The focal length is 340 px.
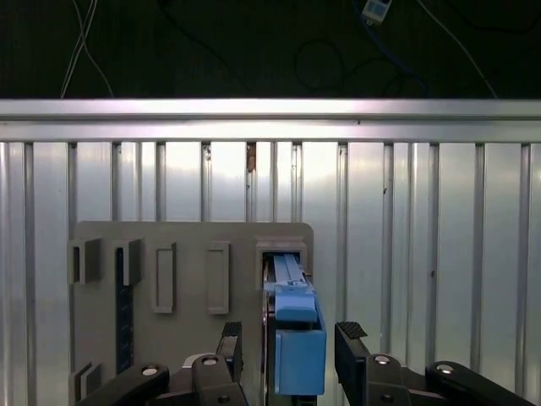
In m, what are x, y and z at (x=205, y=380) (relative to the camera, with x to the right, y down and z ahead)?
(-0.019, 0.052, 0.099)

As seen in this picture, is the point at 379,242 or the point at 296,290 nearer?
the point at 296,290

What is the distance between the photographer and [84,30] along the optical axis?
1.134 meters

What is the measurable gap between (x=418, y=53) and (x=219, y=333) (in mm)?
1151

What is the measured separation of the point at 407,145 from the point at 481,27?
1.126 metres

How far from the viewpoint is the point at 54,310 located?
298 mm

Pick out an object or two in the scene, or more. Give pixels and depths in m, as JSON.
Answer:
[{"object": "disk", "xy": [297, 342], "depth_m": 0.135}]

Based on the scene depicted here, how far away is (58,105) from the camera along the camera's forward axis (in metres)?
0.294

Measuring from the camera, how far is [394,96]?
3.640 ft

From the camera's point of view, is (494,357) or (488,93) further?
(488,93)

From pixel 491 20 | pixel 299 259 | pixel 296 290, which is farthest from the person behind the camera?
pixel 491 20

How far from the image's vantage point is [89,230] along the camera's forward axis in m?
0.289

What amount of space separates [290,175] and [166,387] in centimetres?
21.1

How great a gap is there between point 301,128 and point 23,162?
24.9 cm

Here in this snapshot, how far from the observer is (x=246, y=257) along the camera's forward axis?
0.935 ft

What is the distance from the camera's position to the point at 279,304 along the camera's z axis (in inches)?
5.28

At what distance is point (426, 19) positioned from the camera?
3.581 ft

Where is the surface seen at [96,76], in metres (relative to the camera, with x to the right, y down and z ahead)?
(-0.586, -0.444, 1.135)
